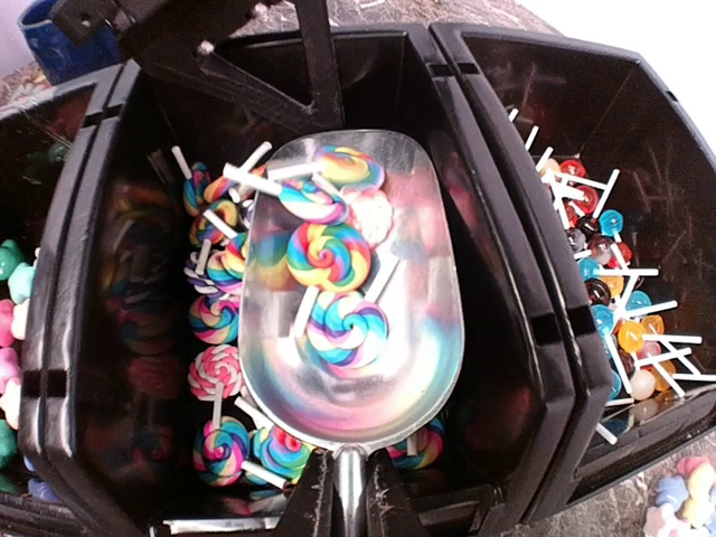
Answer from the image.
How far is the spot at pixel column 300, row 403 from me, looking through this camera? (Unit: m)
As far as I can tell, the spot at pixel column 300, row 403 is 0.091 meters from the camera.
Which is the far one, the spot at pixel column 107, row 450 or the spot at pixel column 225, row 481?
Of the spot at pixel column 107, row 450 and the spot at pixel column 225, row 481, the more remote from the camera is the spot at pixel column 225, row 481.
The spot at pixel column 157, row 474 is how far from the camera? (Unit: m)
Seen from the camera, the spot at pixel column 157, row 474 lies at a depth of 0.094 meters.
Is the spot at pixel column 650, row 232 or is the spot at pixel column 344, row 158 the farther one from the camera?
Out of the spot at pixel column 650, row 232 and the spot at pixel column 344, row 158, the one further from the camera is the spot at pixel column 650, row 232.
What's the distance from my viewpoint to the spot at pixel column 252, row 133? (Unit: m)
Seen from the camera, the spot at pixel column 252, row 133 lies at a depth of 0.158 meters.
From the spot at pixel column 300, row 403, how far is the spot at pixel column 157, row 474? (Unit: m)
Measured point to point, the spot at pixel column 300, row 403 and the spot at pixel column 157, row 474 are 0.054 meters apart.
